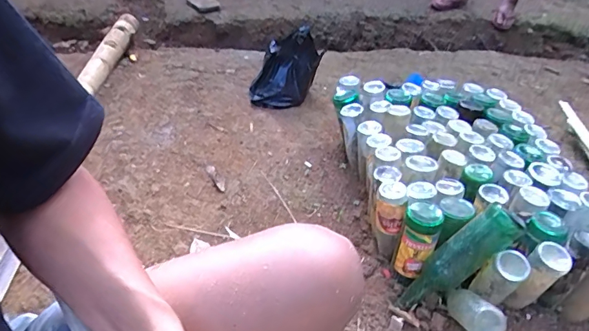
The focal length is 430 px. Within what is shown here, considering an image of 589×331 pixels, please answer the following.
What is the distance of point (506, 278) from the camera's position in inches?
29.17

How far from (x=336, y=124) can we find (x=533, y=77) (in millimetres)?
991

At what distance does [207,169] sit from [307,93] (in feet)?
1.996

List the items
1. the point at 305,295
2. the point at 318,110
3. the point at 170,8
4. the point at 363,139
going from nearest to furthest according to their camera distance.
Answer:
the point at 305,295 < the point at 363,139 < the point at 318,110 < the point at 170,8

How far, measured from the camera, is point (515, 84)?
1813 millimetres

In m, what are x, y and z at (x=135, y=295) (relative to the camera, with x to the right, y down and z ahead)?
(-0.116, 0.095, 0.317)

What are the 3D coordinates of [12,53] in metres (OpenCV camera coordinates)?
(-0.183, -0.073, 0.280)

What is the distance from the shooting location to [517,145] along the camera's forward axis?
101.2cm

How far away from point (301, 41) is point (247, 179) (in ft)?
1.939

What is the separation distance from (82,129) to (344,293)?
10.04 inches

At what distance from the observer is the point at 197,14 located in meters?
2.323

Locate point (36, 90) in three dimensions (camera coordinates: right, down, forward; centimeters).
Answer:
(-17.7, -5.1, 29.6)

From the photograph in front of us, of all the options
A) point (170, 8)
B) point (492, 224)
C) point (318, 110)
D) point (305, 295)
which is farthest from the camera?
point (170, 8)

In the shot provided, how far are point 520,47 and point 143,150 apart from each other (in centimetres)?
211.5

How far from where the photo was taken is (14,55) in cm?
28.2

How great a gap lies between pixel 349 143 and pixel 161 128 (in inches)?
23.30

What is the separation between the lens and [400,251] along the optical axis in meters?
0.852

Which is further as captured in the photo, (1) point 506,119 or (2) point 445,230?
(1) point 506,119

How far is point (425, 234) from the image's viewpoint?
2.640 feet

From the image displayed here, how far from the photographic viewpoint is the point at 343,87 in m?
1.198

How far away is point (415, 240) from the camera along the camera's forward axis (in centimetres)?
81.8

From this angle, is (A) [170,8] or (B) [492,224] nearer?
(B) [492,224]

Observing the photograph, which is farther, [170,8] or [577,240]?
[170,8]
